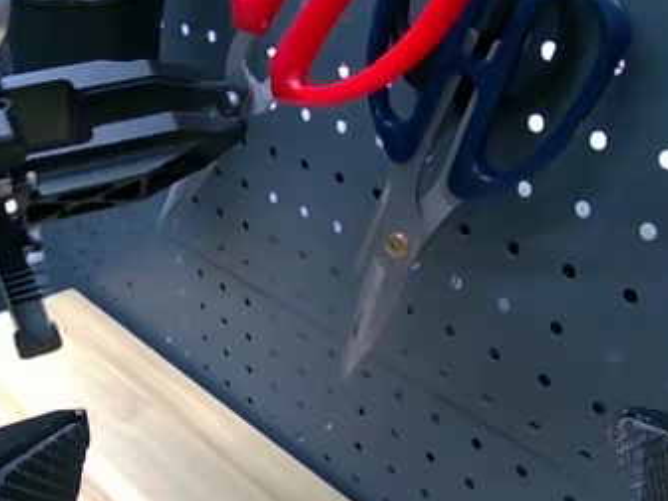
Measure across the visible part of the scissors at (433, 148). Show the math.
Real span ~ 5.6 cm
Edge pixels: (370, 99), (491, 193)
Span in pixels = sqrt((491 - 370)**2 + (193 - 99)**2) = 153 px
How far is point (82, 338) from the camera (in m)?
0.583
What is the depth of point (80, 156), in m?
0.224
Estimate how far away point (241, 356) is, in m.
0.483
